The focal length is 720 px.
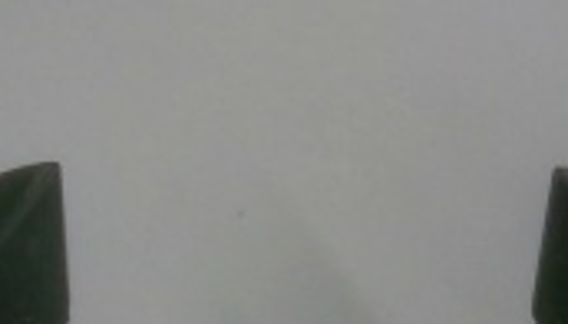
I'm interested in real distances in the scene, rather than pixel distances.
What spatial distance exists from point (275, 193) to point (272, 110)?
32 mm

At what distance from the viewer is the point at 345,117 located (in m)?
0.23

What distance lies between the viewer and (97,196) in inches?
8.52

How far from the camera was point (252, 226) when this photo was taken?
209mm

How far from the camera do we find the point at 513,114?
230 millimetres

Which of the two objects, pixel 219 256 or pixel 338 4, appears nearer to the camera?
pixel 219 256

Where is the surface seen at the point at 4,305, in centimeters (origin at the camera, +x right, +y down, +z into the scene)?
(-3.1, 1.6, 7.8)

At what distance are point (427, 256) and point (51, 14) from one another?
0.16 m

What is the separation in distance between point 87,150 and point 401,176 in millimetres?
99

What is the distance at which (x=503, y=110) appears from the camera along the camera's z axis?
0.758 feet

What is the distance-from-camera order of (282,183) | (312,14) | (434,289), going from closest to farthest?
(434,289)
(282,183)
(312,14)

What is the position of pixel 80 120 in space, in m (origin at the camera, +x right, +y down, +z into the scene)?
(-0.068, -0.014, 0.234)

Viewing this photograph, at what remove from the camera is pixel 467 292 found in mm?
195

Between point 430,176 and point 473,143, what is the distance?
0.02 metres

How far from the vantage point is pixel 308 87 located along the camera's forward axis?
0.784 ft

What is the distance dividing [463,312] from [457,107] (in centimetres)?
7.0

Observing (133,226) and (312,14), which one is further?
(312,14)

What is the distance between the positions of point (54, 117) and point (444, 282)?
0.442ft

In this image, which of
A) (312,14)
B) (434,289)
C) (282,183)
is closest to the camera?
(434,289)

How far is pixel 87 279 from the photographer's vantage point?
201mm

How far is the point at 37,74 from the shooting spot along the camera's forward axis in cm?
24.7

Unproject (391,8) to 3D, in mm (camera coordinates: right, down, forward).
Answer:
(38, -55, 258)
